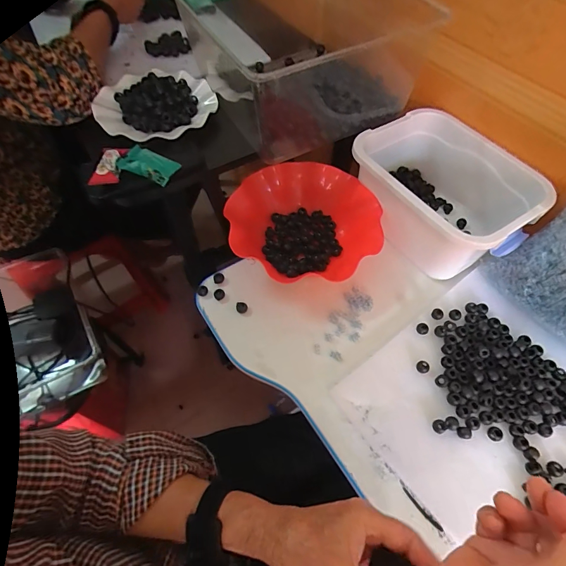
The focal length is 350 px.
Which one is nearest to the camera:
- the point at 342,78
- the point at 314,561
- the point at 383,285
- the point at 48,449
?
the point at 314,561

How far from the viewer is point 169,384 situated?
3.745 ft

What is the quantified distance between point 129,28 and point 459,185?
0.75 metres

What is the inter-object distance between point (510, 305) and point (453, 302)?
0.259ft

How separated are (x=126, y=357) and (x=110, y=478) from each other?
0.86 meters

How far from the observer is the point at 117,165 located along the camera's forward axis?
48.3 cm

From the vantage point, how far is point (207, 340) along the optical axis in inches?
46.87

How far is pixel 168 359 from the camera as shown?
1169mm

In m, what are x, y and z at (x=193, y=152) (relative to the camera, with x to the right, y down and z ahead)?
(-0.137, -0.200, 0.543)

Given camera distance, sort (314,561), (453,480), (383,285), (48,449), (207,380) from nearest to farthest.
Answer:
1. (314,561)
2. (48,449)
3. (453,480)
4. (383,285)
5. (207,380)

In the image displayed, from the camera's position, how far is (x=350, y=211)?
1.894 ft

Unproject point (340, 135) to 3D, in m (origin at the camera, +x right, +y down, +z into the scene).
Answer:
(0.091, -0.230, 0.555)

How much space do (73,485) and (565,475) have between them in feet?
1.66

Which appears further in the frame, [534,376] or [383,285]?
[383,285]

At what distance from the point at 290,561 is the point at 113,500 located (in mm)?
176

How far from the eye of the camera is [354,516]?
286mm

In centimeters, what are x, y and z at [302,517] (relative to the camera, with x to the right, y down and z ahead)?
(1.6, 19.1, 28.9)

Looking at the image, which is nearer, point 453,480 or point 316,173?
point 453,480

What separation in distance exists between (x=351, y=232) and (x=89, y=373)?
61.6 cm

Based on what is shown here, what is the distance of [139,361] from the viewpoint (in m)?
1.15

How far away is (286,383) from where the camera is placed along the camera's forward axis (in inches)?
18.10

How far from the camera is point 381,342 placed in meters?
0.48

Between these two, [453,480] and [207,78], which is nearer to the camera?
[453,480]
